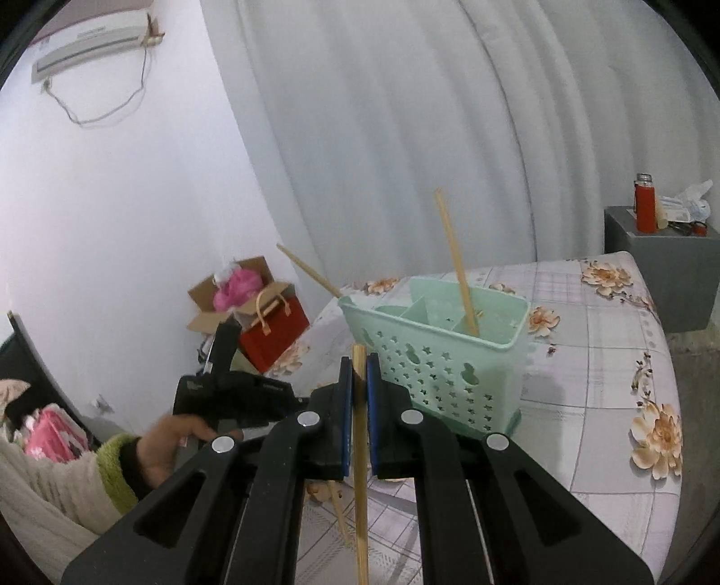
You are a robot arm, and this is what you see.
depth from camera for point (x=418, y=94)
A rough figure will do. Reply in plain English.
Point (x=418, y=94) appears at a camera distance of 72 cm.
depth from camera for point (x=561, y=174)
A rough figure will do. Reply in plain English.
Point (x=561, y=174) appears at a camera distance of 65 cm.
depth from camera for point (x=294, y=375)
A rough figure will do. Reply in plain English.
Point (x=294, y=375) appears at a camera distance of 42 cm.
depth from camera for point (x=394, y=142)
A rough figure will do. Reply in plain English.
Point (x=394, y=142) appears at a camera distance of 85 cm.
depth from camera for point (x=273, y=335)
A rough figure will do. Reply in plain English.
Point (x=273, y=335) appears at a camera distance of 123 cm.
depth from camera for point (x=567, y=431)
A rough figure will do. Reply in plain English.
Point (x=567, y=431) appears at a camera distance of 19 cm.
